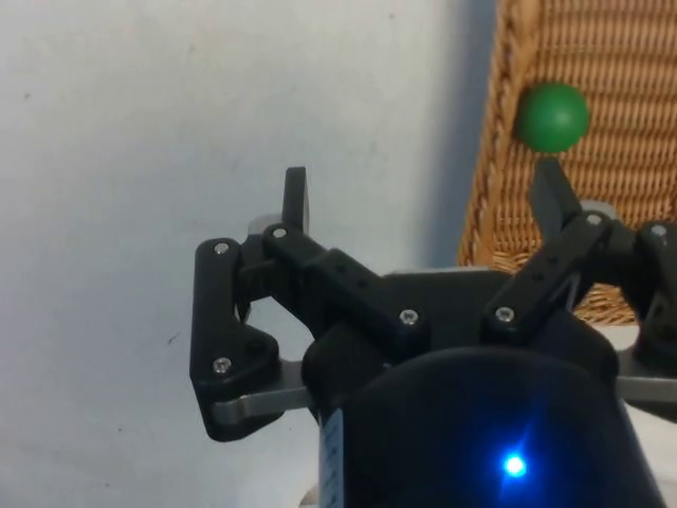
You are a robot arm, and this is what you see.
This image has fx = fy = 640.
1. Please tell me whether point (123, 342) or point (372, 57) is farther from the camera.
Point (123, 342).
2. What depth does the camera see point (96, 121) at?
0.433 meters.
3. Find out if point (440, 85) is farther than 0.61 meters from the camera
No.
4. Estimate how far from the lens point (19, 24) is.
0.396 meters.
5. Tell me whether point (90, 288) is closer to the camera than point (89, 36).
No.
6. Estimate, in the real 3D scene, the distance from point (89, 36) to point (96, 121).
0.056 meters.
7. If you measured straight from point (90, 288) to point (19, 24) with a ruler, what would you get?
0.202 meters.
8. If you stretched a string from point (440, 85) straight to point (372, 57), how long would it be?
0.049 meters.
